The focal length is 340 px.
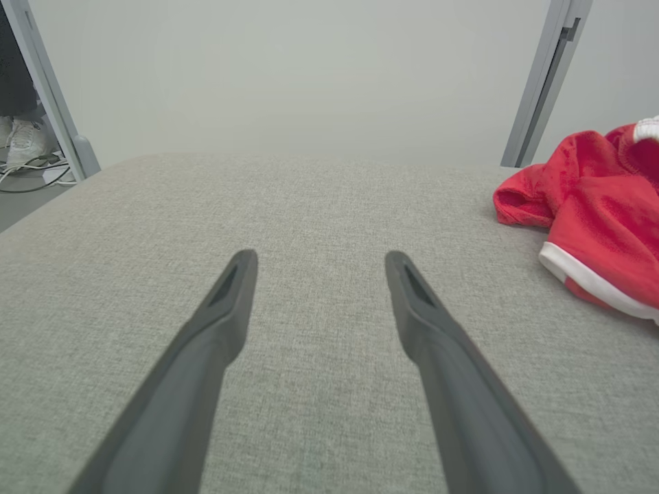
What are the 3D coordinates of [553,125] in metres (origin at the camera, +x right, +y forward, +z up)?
(0.421, 0.614, 0.229)

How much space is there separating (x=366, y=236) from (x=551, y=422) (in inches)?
6.19

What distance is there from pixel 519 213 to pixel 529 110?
45.9 centimetres

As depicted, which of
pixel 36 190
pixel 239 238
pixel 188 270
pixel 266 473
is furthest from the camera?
pixel 36 190

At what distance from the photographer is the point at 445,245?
0.247 metres

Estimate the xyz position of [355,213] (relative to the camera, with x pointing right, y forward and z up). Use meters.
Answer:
(0.023, 0.285, 0.028)

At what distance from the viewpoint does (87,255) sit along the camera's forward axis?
0.251m

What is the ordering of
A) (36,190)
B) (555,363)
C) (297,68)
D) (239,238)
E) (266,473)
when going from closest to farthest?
1. (266,473)
2. (555,363)
3. (239,238)
4. (297,68)
5. (36,190)

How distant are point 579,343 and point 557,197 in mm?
110

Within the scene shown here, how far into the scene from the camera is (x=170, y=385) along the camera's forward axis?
65 millimetres

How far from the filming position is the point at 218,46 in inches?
24.15

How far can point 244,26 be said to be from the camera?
1.925 feet

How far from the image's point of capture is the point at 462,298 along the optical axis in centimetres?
20.7

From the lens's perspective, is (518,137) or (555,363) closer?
(555,363)

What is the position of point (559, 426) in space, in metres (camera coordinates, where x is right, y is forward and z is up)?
(0.104, 0.150, -0.082)

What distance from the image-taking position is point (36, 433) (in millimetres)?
154

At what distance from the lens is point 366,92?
2.043 feet

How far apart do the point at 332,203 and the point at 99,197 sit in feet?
0.773

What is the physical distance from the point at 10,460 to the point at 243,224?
0.616 feet

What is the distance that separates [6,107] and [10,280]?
1.395 metres

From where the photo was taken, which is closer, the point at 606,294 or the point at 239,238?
the point at 606,294

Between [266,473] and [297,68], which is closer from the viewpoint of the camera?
[266,473]

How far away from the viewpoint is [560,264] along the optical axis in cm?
20.5
